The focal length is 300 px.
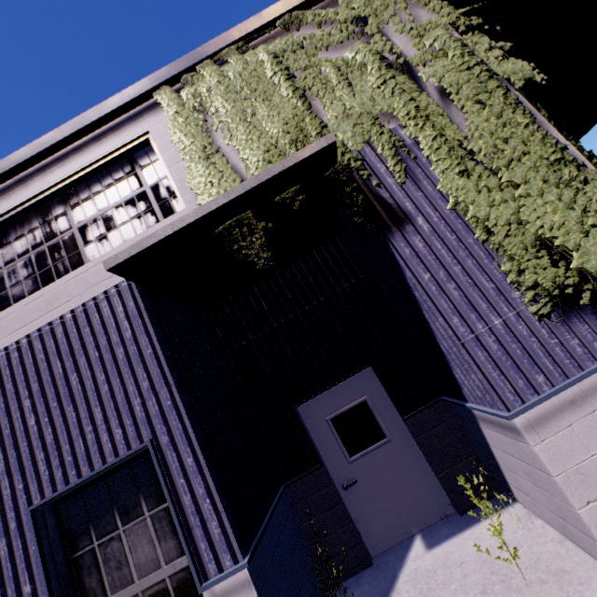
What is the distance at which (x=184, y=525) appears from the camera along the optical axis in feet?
10.2

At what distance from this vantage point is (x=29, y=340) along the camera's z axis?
3.87m

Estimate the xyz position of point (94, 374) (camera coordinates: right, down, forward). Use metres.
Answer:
(-2.48, 0.93, 3.64)

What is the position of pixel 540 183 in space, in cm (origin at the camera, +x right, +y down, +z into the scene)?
(254, -121, 313)

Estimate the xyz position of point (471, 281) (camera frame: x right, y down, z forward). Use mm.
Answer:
(1905, -190, 3287)

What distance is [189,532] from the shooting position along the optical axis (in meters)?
3.09

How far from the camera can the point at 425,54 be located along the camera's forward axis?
3.81 meters

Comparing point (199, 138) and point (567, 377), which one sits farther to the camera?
point (199, 138)

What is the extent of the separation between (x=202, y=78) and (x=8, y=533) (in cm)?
625

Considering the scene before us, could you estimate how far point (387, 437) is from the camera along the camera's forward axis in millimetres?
4977

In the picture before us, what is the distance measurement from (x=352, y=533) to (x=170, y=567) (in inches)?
107

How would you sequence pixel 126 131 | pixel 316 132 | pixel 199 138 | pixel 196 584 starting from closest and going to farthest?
pixel 196 584 < pixel 316 132 < pixel 199 138 < pixel 126 131

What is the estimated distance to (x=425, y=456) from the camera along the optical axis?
15.4 ft

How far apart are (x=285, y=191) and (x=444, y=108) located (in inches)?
88.3

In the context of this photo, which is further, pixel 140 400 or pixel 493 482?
pixel 493 482

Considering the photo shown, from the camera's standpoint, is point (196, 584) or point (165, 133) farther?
point (165, 133)

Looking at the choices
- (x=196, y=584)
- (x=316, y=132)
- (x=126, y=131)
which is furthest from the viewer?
(x=126, y=131)

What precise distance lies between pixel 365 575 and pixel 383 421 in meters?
2.14

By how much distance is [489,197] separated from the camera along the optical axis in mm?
3312

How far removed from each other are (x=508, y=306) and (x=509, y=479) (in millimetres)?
2510

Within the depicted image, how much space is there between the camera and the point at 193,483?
3.19 metres

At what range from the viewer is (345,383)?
5.28m

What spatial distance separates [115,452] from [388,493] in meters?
4.05
